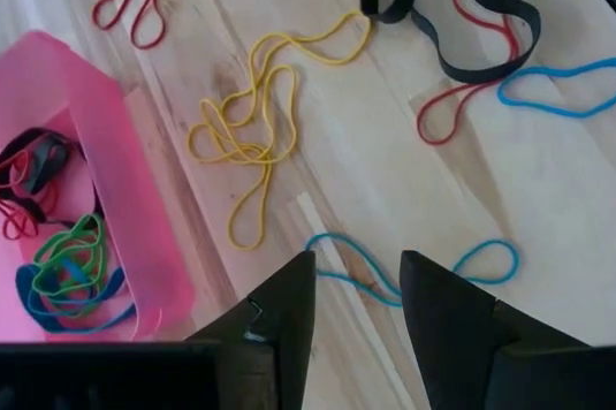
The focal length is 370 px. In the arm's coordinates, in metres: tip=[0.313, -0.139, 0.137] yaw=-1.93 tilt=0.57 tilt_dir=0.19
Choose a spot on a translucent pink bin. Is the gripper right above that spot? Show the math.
Translucent pink bin: at (40, 89)
Where the gripper would land: (417, 262)
Error right in the picture ≈ -0.328 m
Error up in the picture ≈ 0.154 m
Picture right, in the arm's axes = (cos(yaw), sin(yaw)) = (cos(-1.93), sin(-1.93)) = (-0.352, -0.936)
Picture up, in the arm's axes = (-sin(yaw), cos(yaw)) = (0.936, -0.352)
Move = error right × picture right + error up × picture up = -0.328 × (-0.352, -0.936) + 0.154 × (0.936, -0.352) = (0.260, 0.253) m
Goal = tip + move = (0.313, -0.139) + (0.260, 0.253) = (0.573, 0.114) m
Distance to move = √(0.260² + 0.253²) = 0.363 m
Lined up (within 0.02 m)? 0.363 ≥ 0.02, so no
